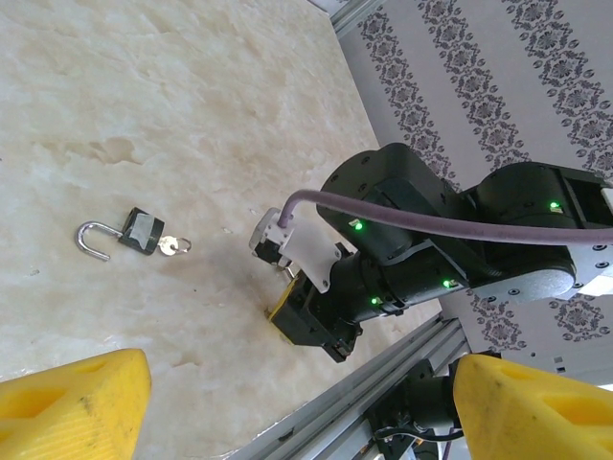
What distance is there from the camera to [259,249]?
0.315m

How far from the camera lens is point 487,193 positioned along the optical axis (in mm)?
256

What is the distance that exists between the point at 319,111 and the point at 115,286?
0.478m

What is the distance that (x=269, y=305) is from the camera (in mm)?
404

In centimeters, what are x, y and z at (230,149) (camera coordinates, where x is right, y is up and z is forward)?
(-8.3, 9.9, 44.6)

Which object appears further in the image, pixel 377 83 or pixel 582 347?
pixel 377 83

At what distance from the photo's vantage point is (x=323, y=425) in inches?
15.62

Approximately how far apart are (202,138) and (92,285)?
206mm

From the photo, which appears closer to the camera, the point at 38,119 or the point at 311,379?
the point at 38,119

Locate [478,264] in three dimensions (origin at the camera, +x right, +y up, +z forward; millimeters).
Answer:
(110, -20, 231)

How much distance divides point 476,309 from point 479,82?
0.452m

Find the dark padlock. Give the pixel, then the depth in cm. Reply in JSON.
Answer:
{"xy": [144, 233], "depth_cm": 30.9}

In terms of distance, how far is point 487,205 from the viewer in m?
0.250

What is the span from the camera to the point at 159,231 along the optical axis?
32.1 cm

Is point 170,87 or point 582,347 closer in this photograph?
point 170,87

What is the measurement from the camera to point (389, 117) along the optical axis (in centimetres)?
85.3

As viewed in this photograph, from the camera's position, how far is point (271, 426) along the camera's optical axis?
13.70 inches

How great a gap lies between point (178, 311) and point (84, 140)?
16.4cm
